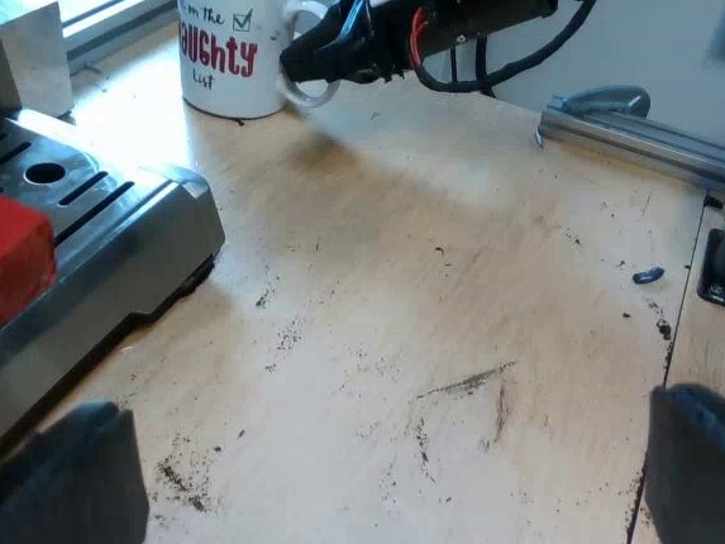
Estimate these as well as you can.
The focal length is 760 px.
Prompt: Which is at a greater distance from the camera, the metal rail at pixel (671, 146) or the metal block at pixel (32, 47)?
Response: For the metal rail at pixel (671, 146) versus the metal block at pixel (32, 47), the deeper object is the metal rail.

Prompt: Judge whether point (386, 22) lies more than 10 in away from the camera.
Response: Yes

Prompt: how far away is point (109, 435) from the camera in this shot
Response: Judging by eye, point (109, 435) is 4.2 in from the camera.

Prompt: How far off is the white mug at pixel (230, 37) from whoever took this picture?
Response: The camera depth at the white mug at pixel (230, 37) is 20.0 in.

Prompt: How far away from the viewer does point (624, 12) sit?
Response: Point (624, 12) is at a depth of 51.1 in.

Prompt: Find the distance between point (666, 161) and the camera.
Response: Relative to the camera, point (666, 161) sits at a depth of 22.5 in.

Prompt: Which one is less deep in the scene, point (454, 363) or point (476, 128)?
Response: Measured from the camera, the closer of point (454, 363) and point (476, 128) is point (454, 363).

